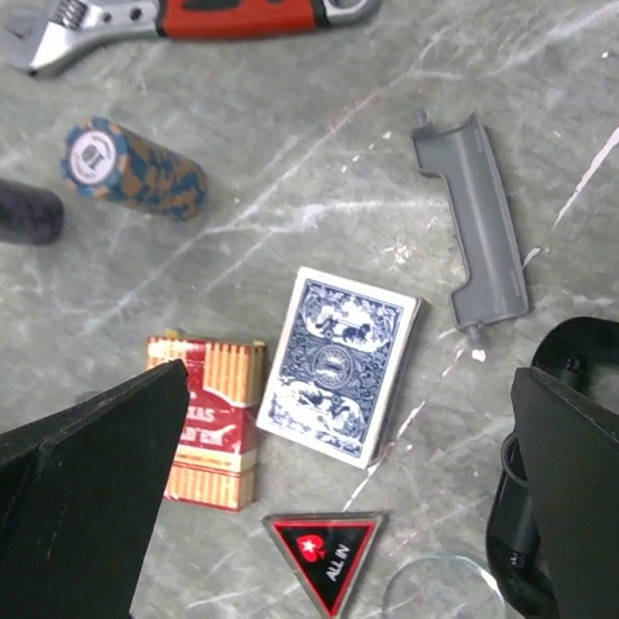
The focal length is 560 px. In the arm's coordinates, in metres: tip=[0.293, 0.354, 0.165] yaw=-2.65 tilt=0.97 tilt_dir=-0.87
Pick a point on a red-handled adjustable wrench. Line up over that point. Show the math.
Red-handled adjustable wrench: pixel (45, 38)
Spot straight below the gripper: (443, 361)
Offset right in the image ≈ -0.248 m
Offset up in the image ≈ 0.206 m
Image right, in the arm's axes = (cos(yaw), sin(yaw)) = (cos(-2.65), sin(-2.65)) = (-0.882, -0.472)
Image up, in the arm's axes = (-sin(yaw), cos(yaw)) = (0.472, -0.882)
Move = offset right × image right + offset up × image up = -0.248 × (-0.882, -0.472) + 0.206 × (0.472, -0.882) = (0.316, -0.065) m
Goal = tip + move = (0.293, 0.354) + (0.316, -0.065) = (0.609, 0.289) m
Length of the move = √(0.316² + (-0.065)²) = 0.323 m
Already lined up (within 0.02 m)? 0.323 ≥ 0.02, so no
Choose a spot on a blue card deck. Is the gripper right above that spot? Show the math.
Blue card deck: pixel (348, 319)
Spot straight below the gripper: (443, 361)
Offset right in the image ≈ -0.045 m
Offset up in the image ≈ 0.023 m
Image right, in the arm's axes = (cos(yaw), sin(yaw)) = (cos(-2.65), sin(-2.65)) = (-0.882, -0.472)
Image up, in the arm's axes = (-sin(yaw), cos(yaw)) = (0.472, -0.882)
Move = offset right × image right + offset up × image up = -0.045 × (-0.882, -0.472) + 0.023 × (0.472, -0.882) = (0.051, 0.001) m
Goal = tip + move = (0.293, 0.354) + (0.051, 0.001) = (0.344, 0.355) m
Length of the move = √(0.051² + 0.001²) = 0.051 m
Lined up (within 0.02 m)? 0.051 ≥ 0.02, so no
